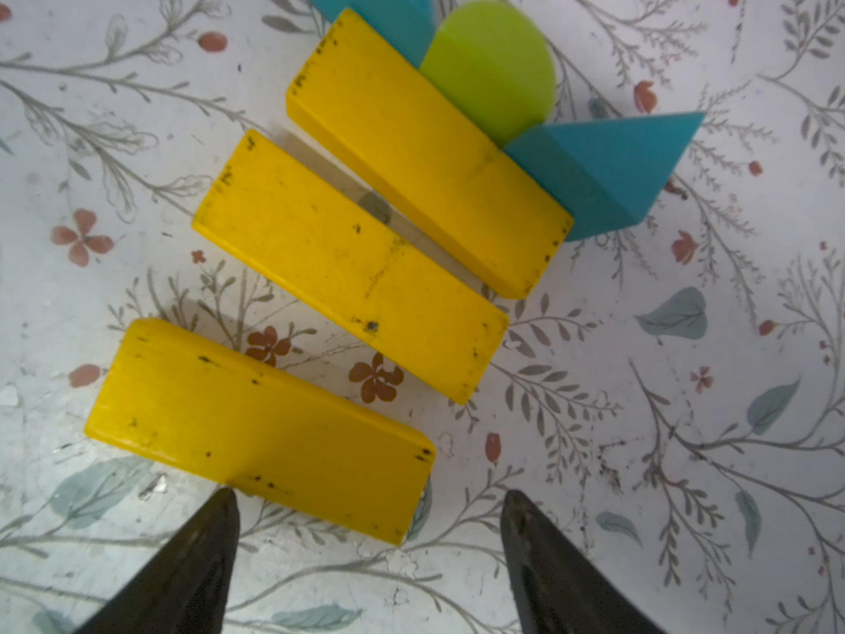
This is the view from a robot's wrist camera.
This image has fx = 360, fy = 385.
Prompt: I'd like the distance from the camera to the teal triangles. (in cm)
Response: About 9.8 centimeters.

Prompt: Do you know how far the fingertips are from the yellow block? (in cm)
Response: About 6.4 centimeters.

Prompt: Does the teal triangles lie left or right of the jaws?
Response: Right.

